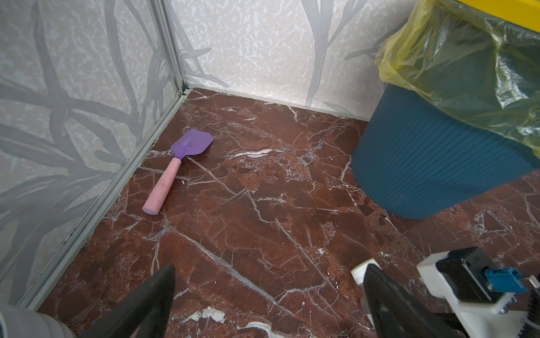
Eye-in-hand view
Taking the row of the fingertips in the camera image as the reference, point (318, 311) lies below it.
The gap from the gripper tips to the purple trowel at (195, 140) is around 0.37 m.
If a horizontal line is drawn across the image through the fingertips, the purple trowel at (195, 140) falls above it.
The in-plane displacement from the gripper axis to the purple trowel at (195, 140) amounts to 0.15 m to the left and 0.05 m down.
